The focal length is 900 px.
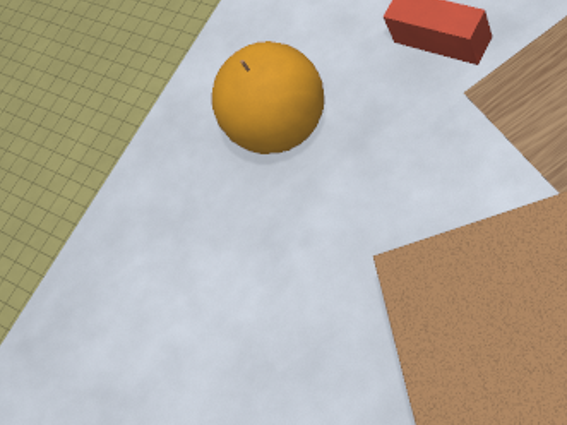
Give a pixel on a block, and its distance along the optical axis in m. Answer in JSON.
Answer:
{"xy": [439, 26], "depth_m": 0.594}

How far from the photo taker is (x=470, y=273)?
0.493 meters

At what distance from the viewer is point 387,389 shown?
53.8 centimetres

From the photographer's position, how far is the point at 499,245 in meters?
0.493

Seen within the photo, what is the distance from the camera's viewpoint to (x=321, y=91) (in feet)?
1.973

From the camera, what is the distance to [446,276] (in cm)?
49.7

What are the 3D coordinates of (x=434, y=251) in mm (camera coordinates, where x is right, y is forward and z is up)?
(85, 506, -22)

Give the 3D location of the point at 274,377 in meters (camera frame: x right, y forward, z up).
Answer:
(-0.005, 0.567, -0.102)

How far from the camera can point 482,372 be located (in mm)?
469

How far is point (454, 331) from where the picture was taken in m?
0.483

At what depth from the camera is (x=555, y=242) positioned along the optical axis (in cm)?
48.3
